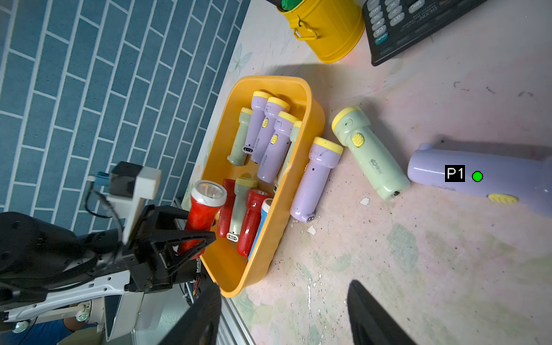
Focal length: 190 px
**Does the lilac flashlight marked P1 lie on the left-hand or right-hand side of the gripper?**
Right

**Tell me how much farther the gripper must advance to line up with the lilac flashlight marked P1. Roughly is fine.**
Roughly 98 mm

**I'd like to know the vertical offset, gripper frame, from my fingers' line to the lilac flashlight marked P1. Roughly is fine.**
11 mm up

